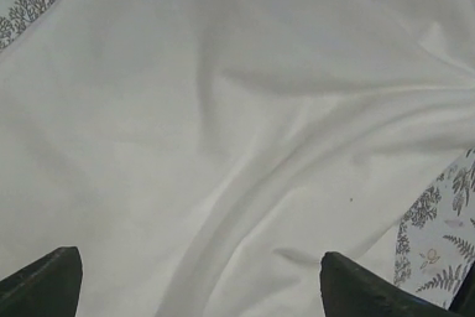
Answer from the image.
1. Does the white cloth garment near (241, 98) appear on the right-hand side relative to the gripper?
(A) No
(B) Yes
B
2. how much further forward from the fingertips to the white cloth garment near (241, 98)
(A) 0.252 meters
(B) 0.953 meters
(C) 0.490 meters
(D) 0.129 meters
D
